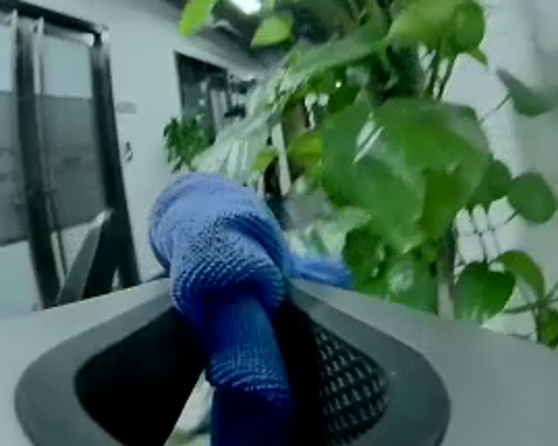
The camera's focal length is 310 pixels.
**How much distance separates the camera from point [142, 220]? Answer in m. No need to be exact. Just the number.**
3.3

**Estimate the distance between the camera and point [65, 202]. Answer in m. No need to be exact. Just the number.**
2.5

**How far from the cloth near [233, 347] is point [142, 220]? Answer in m. No need to be exact. Just the number.**
3.5

**Point [422, 42] is how far from point [337, 295]? Answer in m. No need to be exact. Just the number.**
0.3

